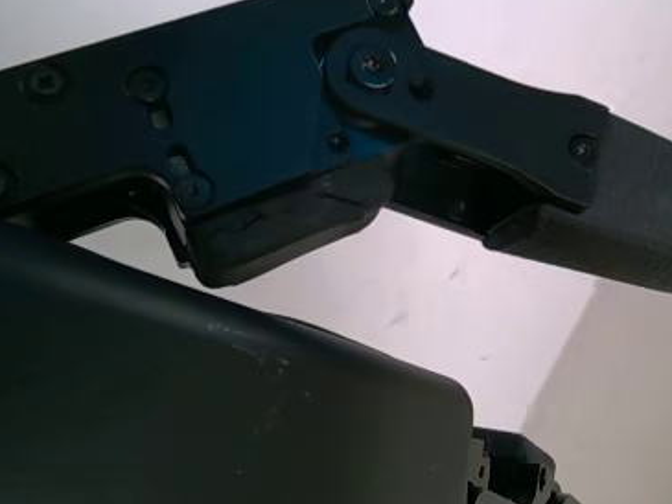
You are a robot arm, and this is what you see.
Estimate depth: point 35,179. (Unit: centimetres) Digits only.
7.3
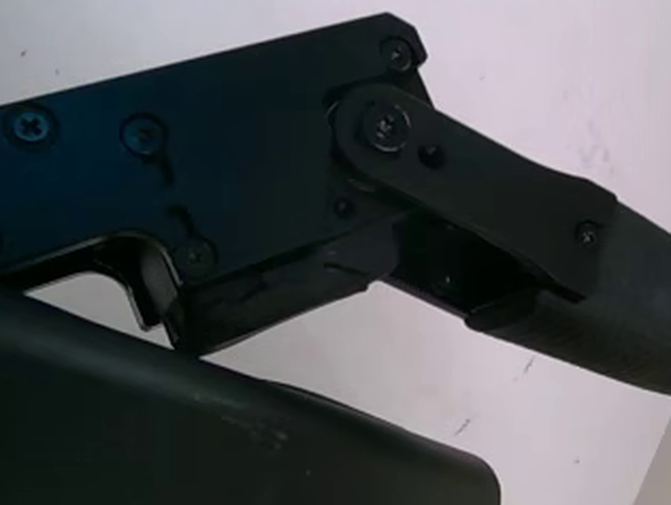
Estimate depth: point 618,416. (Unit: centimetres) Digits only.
45.3
